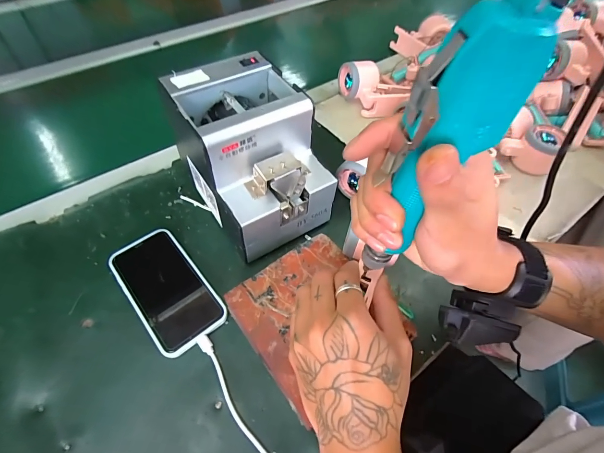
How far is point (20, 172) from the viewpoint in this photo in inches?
38.06

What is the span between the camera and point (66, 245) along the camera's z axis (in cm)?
39.1

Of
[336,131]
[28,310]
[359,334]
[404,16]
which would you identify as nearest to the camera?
[359,334]

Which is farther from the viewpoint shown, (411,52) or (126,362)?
(411,52)

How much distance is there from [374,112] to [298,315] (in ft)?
1.324

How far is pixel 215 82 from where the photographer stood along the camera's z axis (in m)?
0.352

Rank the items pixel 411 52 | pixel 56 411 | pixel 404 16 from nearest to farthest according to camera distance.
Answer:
pixel 56 411, pixel 411 52, pixel 404 16

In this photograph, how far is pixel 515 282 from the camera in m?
0.245

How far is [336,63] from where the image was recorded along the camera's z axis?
1374 millimetres

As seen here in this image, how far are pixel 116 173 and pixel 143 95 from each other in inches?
15.79

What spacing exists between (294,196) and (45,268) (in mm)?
288

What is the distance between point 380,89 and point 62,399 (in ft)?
1.867

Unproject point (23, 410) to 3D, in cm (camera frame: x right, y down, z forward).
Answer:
(-24.7, 16.3, 29.4)

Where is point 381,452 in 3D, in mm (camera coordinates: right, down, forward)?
(52, 149, 219)

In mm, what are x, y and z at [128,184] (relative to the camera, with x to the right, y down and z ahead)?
(-228, -55, 438)

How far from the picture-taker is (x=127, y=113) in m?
0.783

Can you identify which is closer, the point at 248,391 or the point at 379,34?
the point at 248,391

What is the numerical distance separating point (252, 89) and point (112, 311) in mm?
288

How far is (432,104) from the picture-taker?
15.5 centimetres

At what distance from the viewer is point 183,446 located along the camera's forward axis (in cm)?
28.7

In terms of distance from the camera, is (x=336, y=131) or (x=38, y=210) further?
(x=336, y=131)

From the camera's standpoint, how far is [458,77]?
5.70 inches

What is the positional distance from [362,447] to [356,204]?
0.533 ft
